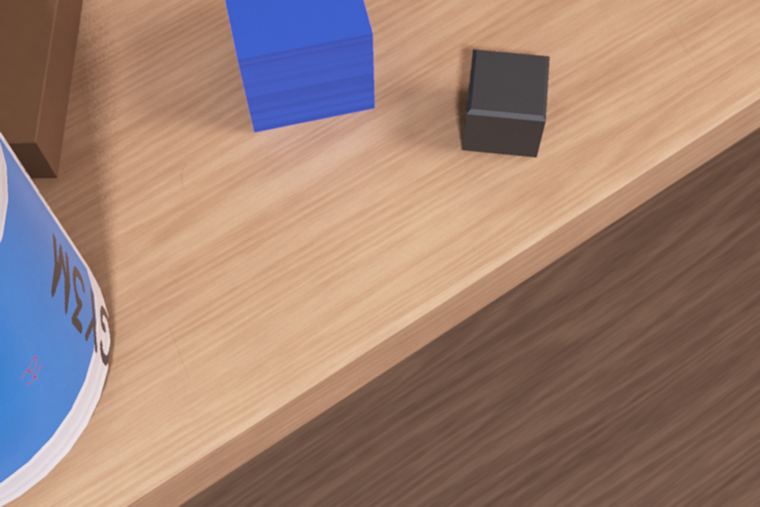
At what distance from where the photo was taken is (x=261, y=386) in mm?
266

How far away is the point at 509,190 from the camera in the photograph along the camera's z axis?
0.949ft

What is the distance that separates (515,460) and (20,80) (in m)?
0.961

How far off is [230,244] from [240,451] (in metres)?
0.056

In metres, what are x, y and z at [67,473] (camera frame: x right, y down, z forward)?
(-0.078, 0.055, 0.257)

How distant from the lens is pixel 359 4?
273mm

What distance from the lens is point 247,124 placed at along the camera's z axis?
29.9 cm

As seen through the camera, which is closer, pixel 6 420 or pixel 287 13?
pixel 6 420

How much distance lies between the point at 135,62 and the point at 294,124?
0.173 ft

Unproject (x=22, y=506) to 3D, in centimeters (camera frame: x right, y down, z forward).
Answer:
(-8.8, 6.2, 25.4)

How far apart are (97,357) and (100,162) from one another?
0.218 ft

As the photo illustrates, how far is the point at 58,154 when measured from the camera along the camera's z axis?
29.3cm

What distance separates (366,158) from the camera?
294 millimetres

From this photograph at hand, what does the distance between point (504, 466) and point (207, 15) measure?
0.924m

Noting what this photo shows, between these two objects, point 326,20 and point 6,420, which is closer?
point 6,420

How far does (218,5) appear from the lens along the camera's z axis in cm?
31.7

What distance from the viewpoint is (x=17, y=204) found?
20.0 centimetres

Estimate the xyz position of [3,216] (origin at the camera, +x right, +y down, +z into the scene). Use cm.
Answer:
(-7.0, -0.7, 19.2)

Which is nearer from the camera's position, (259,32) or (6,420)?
(6,420)

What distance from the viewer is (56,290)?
0.730ft
